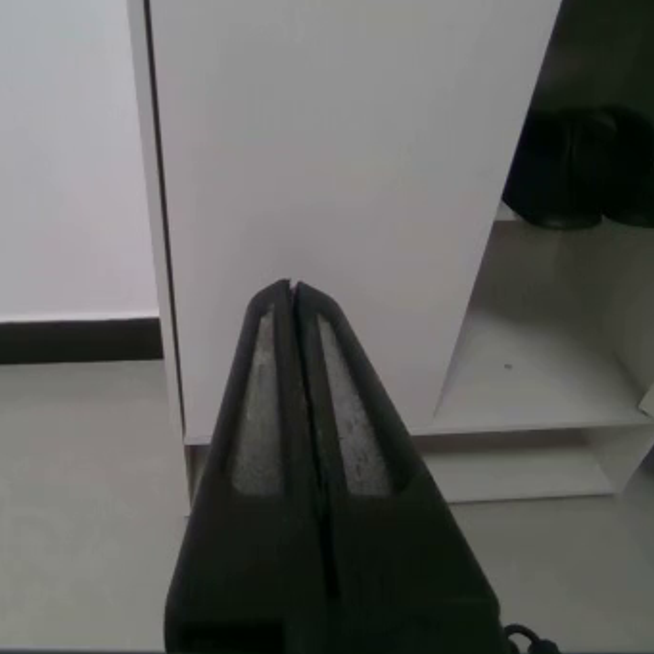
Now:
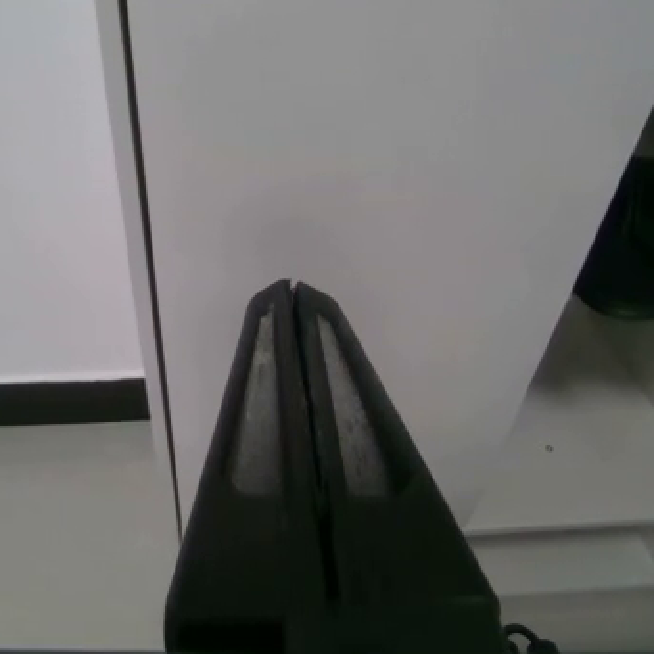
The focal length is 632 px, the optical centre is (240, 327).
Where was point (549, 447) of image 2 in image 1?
[508, 365]
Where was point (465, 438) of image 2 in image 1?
[425, 330]
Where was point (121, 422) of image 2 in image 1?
[136, 361]
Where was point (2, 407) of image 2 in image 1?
[25, 344]
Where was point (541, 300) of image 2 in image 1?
[479, 199]
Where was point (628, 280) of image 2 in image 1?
[560, 200]
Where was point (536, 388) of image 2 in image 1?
[498, 318]
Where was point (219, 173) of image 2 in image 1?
[221, 82]
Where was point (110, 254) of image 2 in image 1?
[124, 199]
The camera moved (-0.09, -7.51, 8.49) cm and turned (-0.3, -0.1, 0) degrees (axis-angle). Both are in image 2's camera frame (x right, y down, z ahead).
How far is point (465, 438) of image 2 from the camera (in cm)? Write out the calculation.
In image 1: (425, 330)
Lens distortion: small
Without the rotation = (425, 330) rotated by (0.3, 0.1, 0) degrees = (426, 327)
Parallax in y = 327 - 438 = -111 px
Pixels from centre = 327 - 327 = 0 px
Depth = (focal length * move down - pixels from centre * move ahead) / parallax = (632 * (-7.51) - 0 * 8.49) / (-111) = (-4746.32 - 0) / (-111) = -4746.32 / (-111) = 42.8 cm
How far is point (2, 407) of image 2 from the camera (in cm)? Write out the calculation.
In image 1: (25, 344)
Lens distortion: small
Without the rotation = (25, 344) rotated by (0.3, 0.1, 0) degrees = (26, 341)
Parallax in y = 341 - 407 = -66 px
Pixels from centre = 341 - 327 = 14 px
Depth = (focal length * move down - pixels from centre * move ahead) / parallax = (632 * (-7.51) - 14 * 8.49) / (-66) = (-4746.32 - 118.86) / (-66) = -4865.18 / (-66) = 73.7 cm
